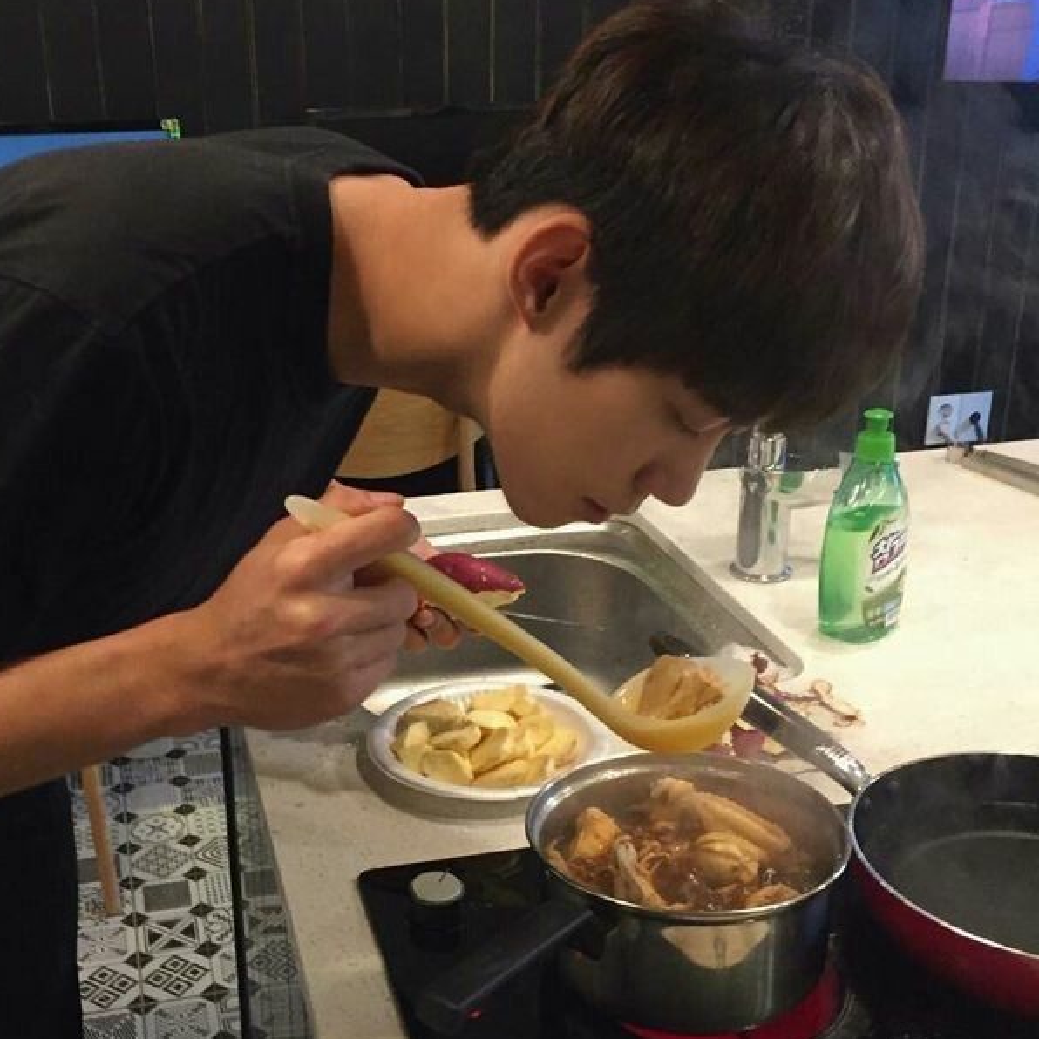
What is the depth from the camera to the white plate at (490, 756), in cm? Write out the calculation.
Opposite edges: (362, 770), (619, 744)
Physical size across the view: about 21.3 cm
Size in pixels = sqrt((619 - 362)^2 + (770 - 744)^2) = 258 px
Focal length: about 1340 px
Depth = focal length * physical size / size in pixels = 1340 * 21.3 / 258 = 110.6 cm
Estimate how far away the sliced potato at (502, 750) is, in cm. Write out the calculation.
Opposite edges: (470, 758), (525, 741)
Physical size across the view: about 4.9 cm
Size in pixels = sqrt((525 - 470)^2 + (758 - 741)^2) = 58 px
Depth = focal length * physical size / size in pixels = 1340 * 4.9 / 58 = 113.2 cm
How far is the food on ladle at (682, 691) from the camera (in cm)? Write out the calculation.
Opposite edges: (631, 694), (723, 694)
Physical size across the view: about 7.6 cm
Size in pixels = 723 - 631 = 92 px
Depth = focal length * physical size / size in pixels = 1340 * 7.6 / 92 = 110.7 cm
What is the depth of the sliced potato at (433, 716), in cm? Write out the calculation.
Opposite edges: (398, 725), (460, 725)
Physical size across the view: about 5.5 cm
Size in pixels = 460 - 398 = 62 px
Depth = focal length * physical size / size in pixels = 1340 * 5.5 / 62 = 118.9 cm
